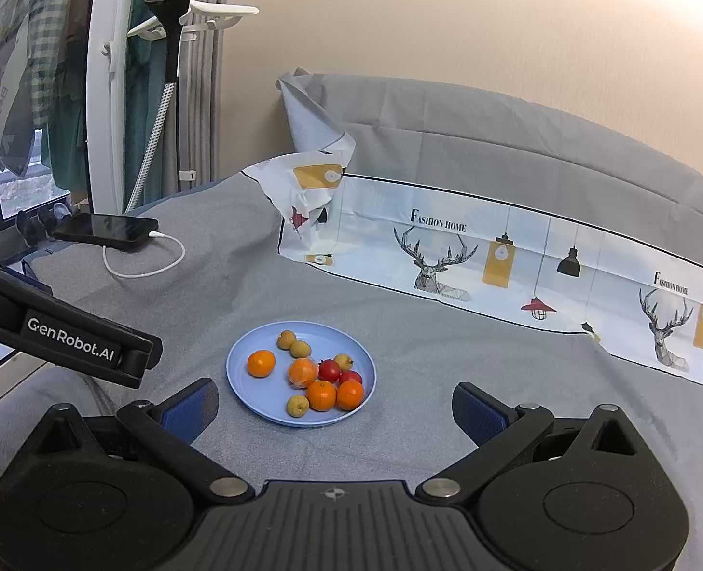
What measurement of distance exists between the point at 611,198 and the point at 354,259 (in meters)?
0.606

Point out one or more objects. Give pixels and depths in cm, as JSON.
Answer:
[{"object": "light blue plate", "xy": [248, 394], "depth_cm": 42.1}, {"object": "garment steamer pole", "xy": [171, 86], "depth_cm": 71.6}, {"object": "black phone", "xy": [108, 229], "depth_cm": 40.4}, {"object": "patterned pillowcase", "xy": [507, 254], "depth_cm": 74.2}]

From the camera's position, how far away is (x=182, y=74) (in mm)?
738

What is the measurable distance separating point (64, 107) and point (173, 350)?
6.175ft

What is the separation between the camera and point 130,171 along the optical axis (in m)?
0.921

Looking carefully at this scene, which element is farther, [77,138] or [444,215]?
[77,138]

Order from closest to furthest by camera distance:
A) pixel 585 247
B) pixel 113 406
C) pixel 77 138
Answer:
1. pixel 113 406
2. pixel 585 247
3. pixel 77 138

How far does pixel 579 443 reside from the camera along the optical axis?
0.065 m

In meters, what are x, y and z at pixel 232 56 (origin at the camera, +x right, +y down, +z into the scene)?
(-0.381, -0.758, 0.967)

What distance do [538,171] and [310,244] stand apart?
1.767ft

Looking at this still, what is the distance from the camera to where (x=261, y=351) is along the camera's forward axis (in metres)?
0.457

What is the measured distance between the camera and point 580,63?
0.650 meters

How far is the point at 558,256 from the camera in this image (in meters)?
0.699

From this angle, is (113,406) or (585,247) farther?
(585,247)

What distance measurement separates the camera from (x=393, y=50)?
32.11 inches

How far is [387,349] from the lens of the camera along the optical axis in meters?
0.549

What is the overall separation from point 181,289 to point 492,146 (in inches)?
26.09

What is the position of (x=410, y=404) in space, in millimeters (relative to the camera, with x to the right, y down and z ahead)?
(79, 155, 451)
